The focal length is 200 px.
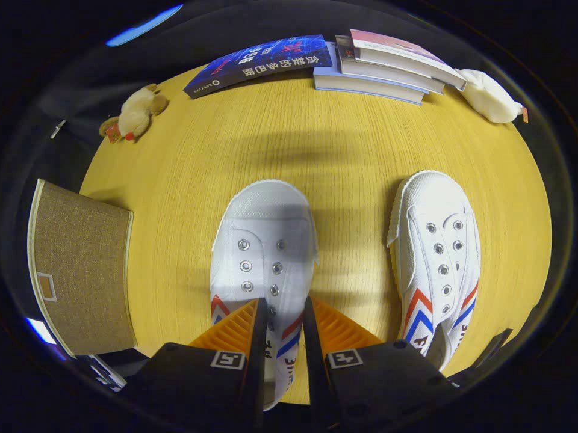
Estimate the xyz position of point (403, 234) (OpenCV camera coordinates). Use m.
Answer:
(0.091, 0.015, 0.138)

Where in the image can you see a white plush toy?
[489,96]

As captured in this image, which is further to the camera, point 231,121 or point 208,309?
point 231,121

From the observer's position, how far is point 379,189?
18.4 centimetres

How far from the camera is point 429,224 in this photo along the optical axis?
129 mm

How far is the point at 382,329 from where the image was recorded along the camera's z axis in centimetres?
14.5

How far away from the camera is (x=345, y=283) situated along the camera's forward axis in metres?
0.167

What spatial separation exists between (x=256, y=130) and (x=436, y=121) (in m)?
0.257

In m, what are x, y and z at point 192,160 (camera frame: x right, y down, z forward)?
(-0.134, -0.092, 0.244)

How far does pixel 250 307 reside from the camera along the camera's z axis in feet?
0.403

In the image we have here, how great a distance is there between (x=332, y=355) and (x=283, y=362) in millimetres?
87

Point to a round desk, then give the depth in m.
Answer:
[318,156], 0.208 m

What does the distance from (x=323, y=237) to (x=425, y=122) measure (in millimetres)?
233

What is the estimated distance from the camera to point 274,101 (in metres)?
0.248

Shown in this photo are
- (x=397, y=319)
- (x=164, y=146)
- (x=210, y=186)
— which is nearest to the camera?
(x=397, y=319)

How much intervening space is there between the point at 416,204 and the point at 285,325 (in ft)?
0.484

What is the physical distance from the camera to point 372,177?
0.620 ft

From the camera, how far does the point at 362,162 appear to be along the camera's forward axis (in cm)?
19.6

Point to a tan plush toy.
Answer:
(135, 114)

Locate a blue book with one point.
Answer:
(257, 63)

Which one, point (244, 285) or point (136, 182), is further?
point (136, 182)
